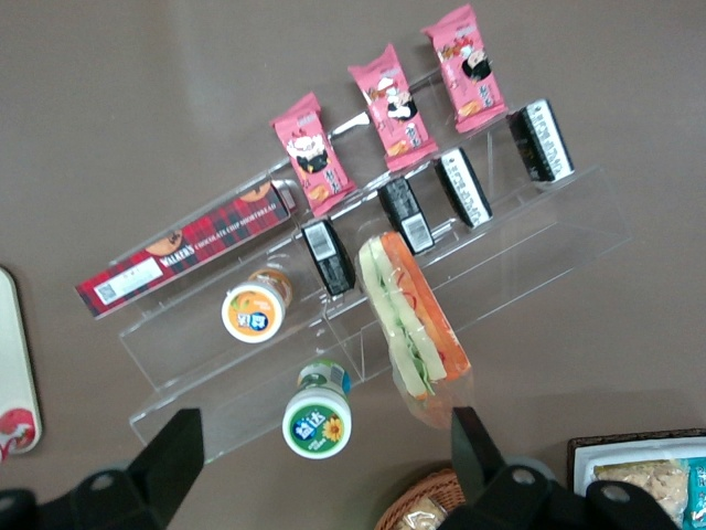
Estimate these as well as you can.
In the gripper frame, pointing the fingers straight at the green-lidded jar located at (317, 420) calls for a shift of 2.4 cm left and 9.3 cm down.
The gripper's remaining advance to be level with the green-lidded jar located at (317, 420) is 17.3 cm.
